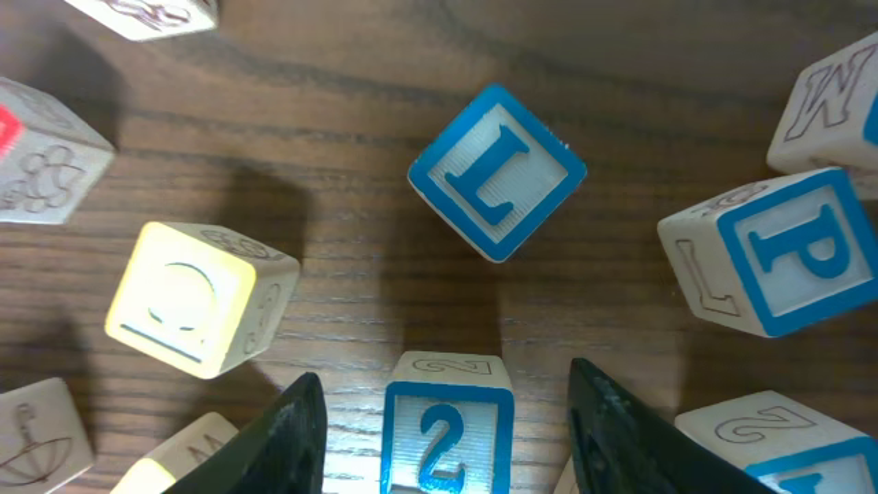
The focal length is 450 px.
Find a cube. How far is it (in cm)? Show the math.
Position in the image: (449, 400)
Endpoints: (384, 421), (512, 428)
Span in the image = sqrt((512 - 384)^2 + (428 - 421)^2) = 128 px
Actual span ≈ 2.8 cm
Distance = focal length * actual span / span in the image = 450 * 2.8 / 128 = 9.8 cm
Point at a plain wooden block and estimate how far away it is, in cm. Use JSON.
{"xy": [47, 457], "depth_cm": 12.3}
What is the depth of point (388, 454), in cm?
9.9
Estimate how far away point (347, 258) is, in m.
0.132
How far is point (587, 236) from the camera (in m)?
0.129
